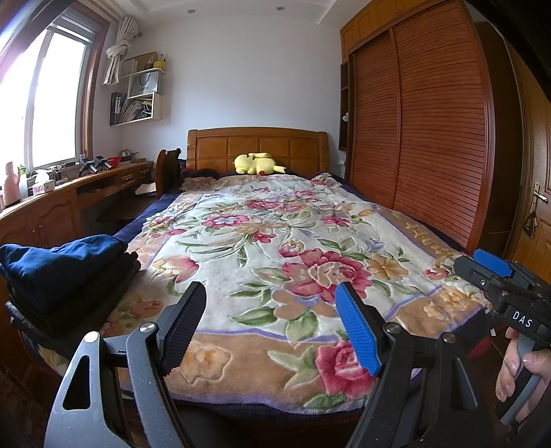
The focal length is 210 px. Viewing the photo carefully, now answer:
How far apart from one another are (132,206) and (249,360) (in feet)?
4.792

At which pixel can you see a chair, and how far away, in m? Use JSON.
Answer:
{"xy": [169, 170], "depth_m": 1.390}

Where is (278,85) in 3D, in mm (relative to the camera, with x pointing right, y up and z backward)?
(84, 1463, -1755)

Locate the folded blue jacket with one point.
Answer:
(58, 261)

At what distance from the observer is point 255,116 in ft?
6.109

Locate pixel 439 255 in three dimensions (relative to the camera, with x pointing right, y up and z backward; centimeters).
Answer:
(60.2, -8.2, -57.9)

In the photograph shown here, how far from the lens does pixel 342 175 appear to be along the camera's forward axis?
2.081 metres

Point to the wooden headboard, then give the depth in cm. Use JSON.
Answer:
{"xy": [256, 146], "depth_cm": 190.4}

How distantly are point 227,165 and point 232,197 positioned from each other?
710mm

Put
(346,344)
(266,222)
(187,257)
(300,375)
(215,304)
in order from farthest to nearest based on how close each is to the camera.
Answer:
(266,222), (187,257), (215,304), (346,344), (300,375)

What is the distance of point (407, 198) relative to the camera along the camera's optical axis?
40.75 inches

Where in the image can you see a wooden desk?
(69, 192)

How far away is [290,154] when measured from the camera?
1.952 m

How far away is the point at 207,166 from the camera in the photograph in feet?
6.183

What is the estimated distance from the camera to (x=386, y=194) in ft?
4.108

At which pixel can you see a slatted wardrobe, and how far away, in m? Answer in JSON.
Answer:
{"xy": [413, 137], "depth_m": 0.908}

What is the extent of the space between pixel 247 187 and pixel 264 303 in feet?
4.093

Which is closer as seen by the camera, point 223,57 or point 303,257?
point 303,257

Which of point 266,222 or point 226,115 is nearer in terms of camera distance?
point 266,222

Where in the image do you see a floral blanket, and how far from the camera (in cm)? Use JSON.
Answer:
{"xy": [275, 241], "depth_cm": 74.9}

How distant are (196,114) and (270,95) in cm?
75.6

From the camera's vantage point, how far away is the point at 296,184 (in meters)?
1.646

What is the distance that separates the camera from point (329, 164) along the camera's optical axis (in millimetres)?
2041
